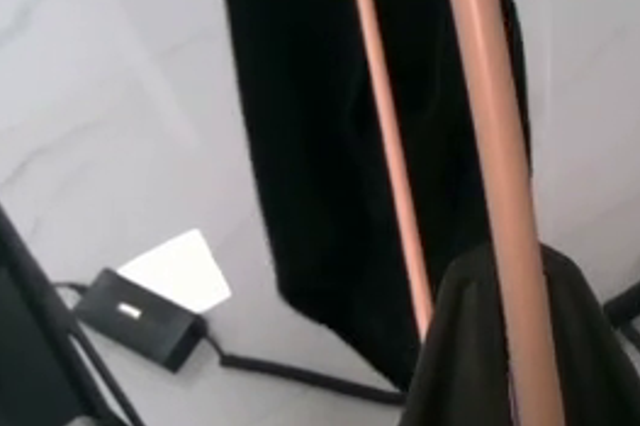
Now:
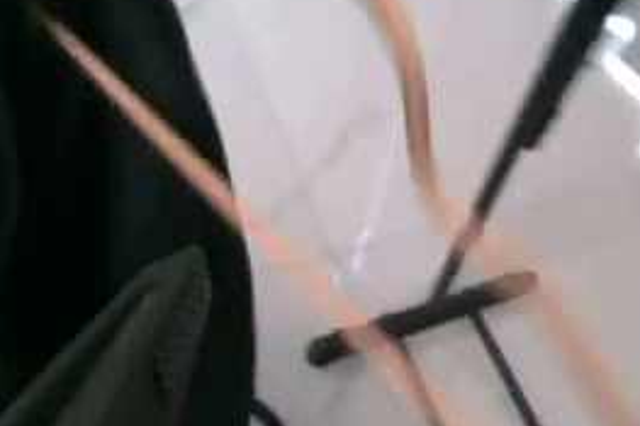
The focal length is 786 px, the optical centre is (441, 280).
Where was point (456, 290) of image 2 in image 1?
out of view
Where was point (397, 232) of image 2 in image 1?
[594, 214]
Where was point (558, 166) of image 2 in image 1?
out of view
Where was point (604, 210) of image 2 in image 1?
out of view
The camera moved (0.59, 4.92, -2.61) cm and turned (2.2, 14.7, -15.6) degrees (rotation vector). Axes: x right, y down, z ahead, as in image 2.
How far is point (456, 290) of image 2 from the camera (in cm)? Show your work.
Same point in image 1: out of view, so can't triangulate
Depth ≈ 133.0 cm
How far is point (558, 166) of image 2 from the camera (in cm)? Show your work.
Same point in image 1: out of view, so can't triangulate
Depth ≈ 149.0 cm
